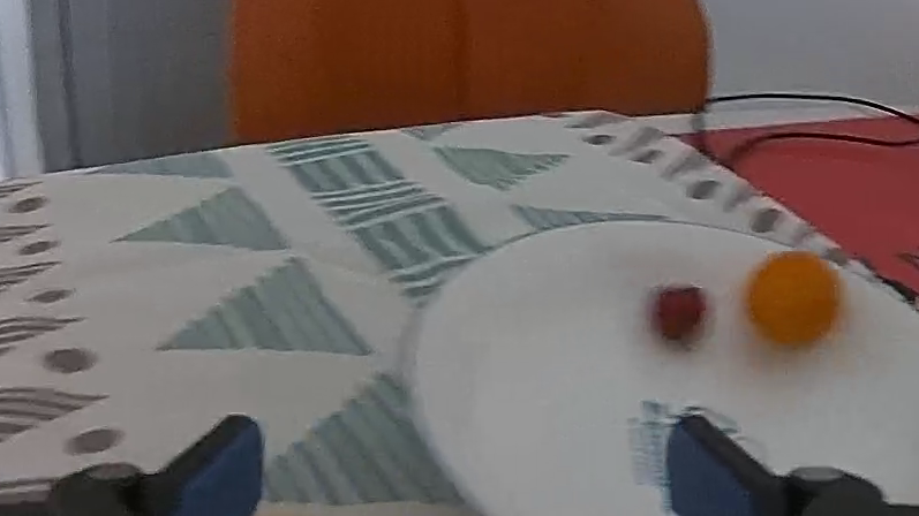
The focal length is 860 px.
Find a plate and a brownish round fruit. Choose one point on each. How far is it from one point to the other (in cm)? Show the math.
Plate: pixel (551, 396), depth ≈ 28.8 cm
Brownish round fruit: pixel (796, 293), depth ≈ 30.5 cm
Difference in the image plane ≈ 10.0 cm
Depth difference = 30.5 - 28.8 = 1.7 cm
Total distance = √(difference in the image plane² + depth difference²) = √(10.0² + 1.7²) = 10.1 cm
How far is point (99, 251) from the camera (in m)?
0.36
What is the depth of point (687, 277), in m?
0.34
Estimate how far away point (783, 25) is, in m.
1.02
